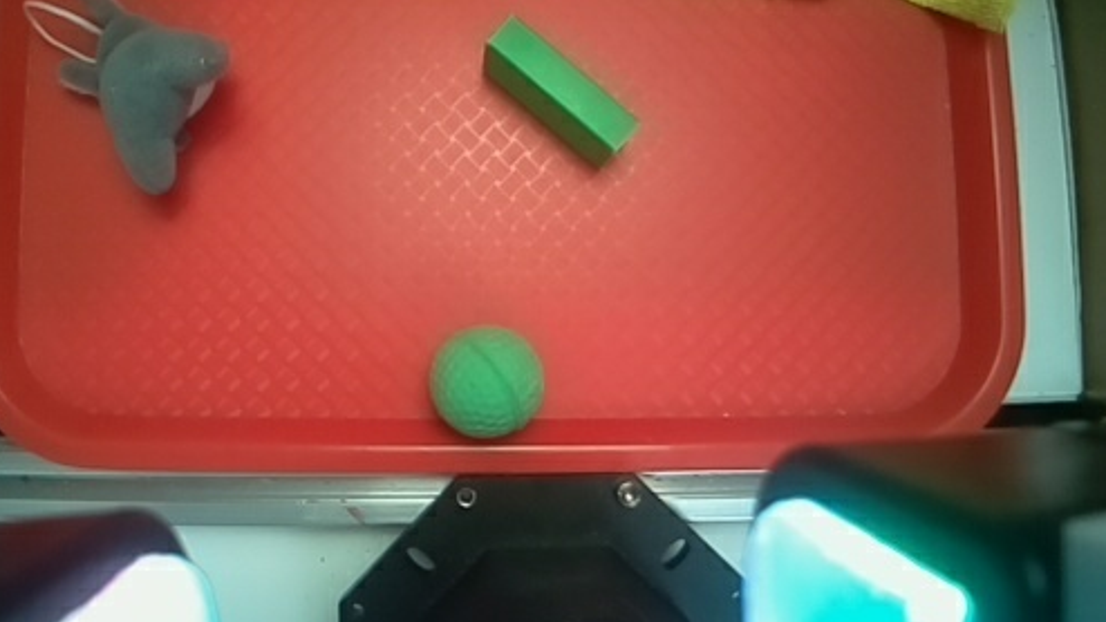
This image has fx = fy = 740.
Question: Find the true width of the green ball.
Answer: about 3.8 cm

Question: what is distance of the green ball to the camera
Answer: about 24.6 cm

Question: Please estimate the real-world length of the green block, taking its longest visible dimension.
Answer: about 6.0 cm

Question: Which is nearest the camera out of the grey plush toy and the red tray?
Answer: the grey plush toy

